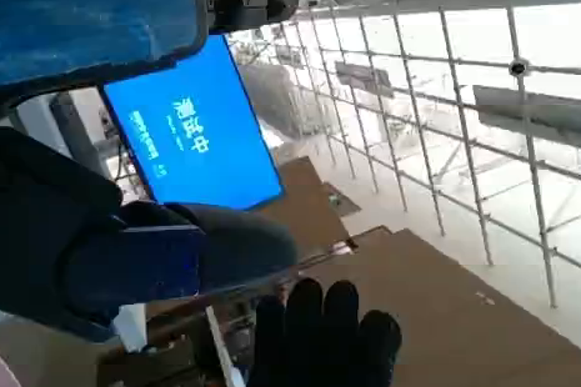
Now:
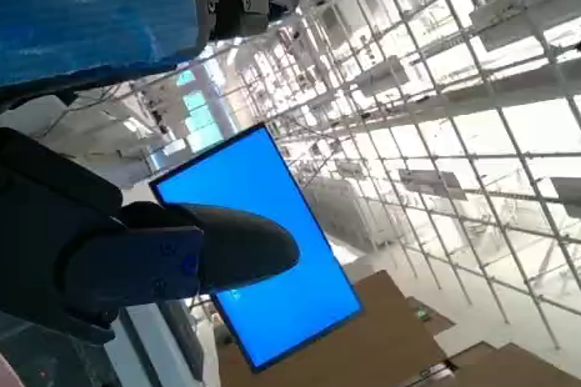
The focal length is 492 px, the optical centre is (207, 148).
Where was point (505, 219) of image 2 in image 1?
[424, 119]
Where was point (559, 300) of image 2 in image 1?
[453, 195]
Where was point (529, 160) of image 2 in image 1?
[457, 66]
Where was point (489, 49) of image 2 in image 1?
out of view
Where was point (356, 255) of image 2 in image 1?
[283, 140]
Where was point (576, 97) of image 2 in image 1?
[515, 9]
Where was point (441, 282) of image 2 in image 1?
[356, 171]
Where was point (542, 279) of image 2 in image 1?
[444, 176]
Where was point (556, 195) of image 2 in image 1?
[474, 102]
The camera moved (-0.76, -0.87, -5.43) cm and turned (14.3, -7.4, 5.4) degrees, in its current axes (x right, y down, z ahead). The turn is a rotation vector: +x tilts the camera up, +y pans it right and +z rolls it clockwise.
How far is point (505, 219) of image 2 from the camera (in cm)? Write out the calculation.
Match in image 1: (424, 119)
Lens distortion: small
With the camera's turn undone = (424, 119) rotated by (-14.3, 7.4, -5.4) degrees = (510, 220)
Parallax in x = 510 - 505 = 5 px, too small to triangulate
Depth ≈ 383.5 cm
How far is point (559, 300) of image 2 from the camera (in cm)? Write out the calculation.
Match in image 1: (453, 195)
Lens distortion: small
With the camera's turn undone = (453, 195) rotated by (-14.3, 7.4, -5.4) degrees = (565, 303)
Parallax in x = 565 - 559 = 6 px, too small to triangulate
Depth ≈ 357.3 cm
